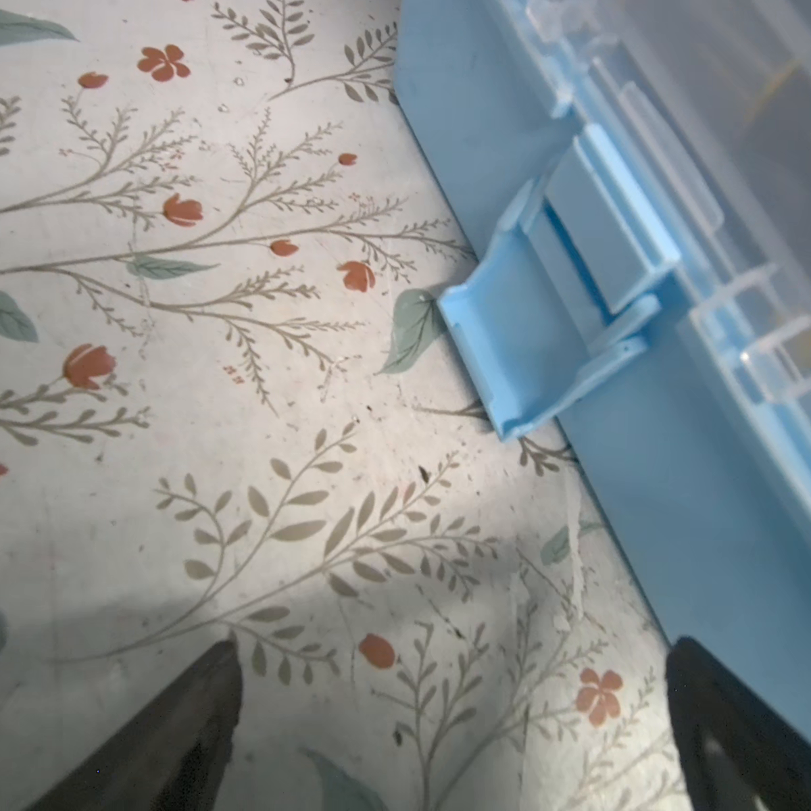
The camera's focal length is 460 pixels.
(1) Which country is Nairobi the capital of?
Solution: Nairobi is the capital of Kenya.
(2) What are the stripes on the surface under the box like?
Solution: The surface isn't striped; it has a floral pattern of leaves, stems and flowers.
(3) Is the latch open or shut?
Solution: The latch is open, with its flap hanging outward.
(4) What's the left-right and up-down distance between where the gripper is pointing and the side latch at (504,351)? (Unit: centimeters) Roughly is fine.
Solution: Right by 2 cm, then up by 4 cm
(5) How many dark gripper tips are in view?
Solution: There are two dark gripper tips, at the bottom left and bottom right.
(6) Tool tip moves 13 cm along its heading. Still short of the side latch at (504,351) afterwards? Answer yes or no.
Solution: No
